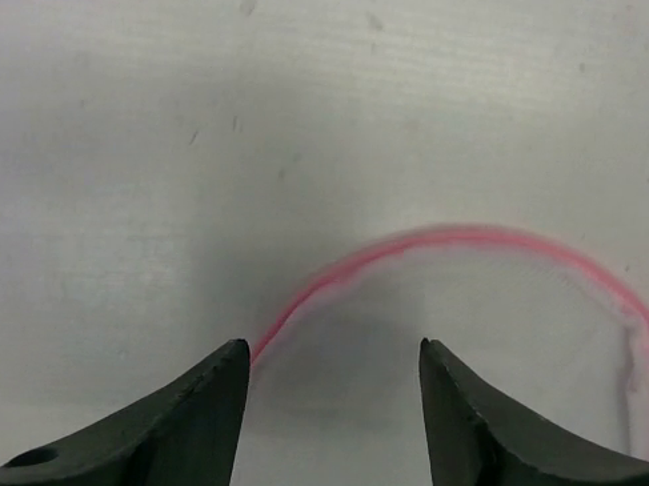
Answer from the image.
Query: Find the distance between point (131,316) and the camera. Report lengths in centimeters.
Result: roughly 15.9 centimeters
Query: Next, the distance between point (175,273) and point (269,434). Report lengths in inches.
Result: roughly 2.4 inches
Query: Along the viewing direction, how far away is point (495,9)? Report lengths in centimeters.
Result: roughly 14.5 centimeters
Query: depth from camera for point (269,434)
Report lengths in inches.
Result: roughly 6.8 inches
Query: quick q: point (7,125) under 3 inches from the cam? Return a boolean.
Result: false
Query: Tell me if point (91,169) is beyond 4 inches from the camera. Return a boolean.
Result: true
